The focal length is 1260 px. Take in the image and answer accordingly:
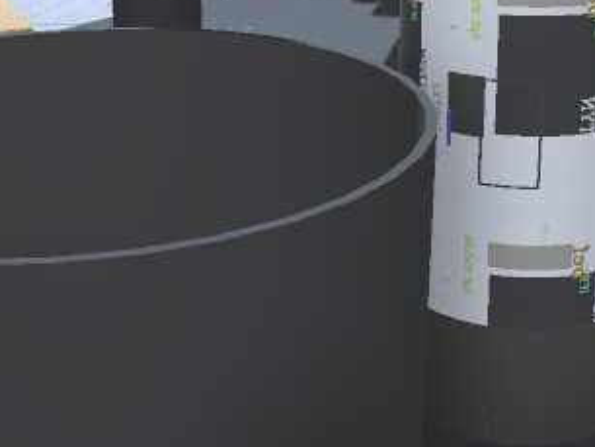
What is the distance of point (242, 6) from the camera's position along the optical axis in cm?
97.8

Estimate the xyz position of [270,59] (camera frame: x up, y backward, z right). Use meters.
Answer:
(0.055, -0.416, -0.009)

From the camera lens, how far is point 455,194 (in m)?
0.377

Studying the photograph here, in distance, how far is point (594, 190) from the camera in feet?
1.219

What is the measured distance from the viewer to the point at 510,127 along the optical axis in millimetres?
362

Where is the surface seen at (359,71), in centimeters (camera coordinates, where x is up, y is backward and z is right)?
(4.7, -38.7, 1.9)

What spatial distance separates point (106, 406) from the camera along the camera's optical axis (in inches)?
10.37

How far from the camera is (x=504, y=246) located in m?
0.376

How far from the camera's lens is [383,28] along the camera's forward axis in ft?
2.969

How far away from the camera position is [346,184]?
0.406 m
